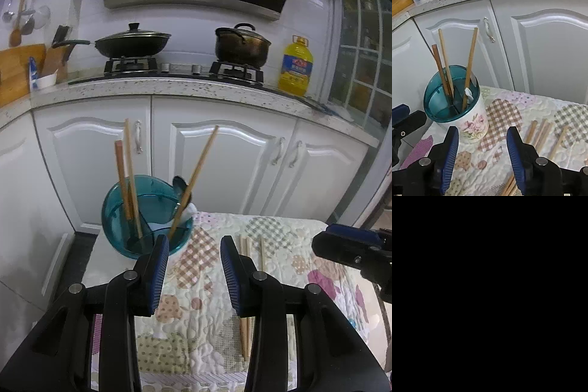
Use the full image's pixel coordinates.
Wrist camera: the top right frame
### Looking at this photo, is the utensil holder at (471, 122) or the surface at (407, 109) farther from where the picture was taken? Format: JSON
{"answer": "utensil holder at (471, 122)"}

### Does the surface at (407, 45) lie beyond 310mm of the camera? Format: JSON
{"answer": true}

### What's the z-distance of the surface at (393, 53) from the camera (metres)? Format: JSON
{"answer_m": 0.628}

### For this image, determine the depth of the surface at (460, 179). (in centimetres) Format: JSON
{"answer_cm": 29.9}

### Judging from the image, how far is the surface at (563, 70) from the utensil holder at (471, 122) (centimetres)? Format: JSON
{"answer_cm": 43.5}

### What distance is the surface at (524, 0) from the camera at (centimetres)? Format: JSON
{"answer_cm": 41.2}

